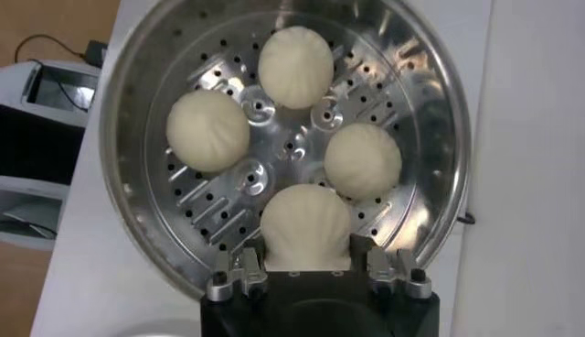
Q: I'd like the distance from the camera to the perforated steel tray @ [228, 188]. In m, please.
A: Roughly 0.298m.
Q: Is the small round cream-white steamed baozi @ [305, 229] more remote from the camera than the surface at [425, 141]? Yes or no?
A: No
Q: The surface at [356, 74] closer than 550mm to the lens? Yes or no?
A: Yes
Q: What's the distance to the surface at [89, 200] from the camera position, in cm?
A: Close to 41.8cm.
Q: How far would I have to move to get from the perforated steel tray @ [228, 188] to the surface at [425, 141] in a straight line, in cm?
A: The distance is about 19.4cm.
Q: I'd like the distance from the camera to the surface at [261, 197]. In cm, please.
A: Roughly 30.0cm from the viewpoint.
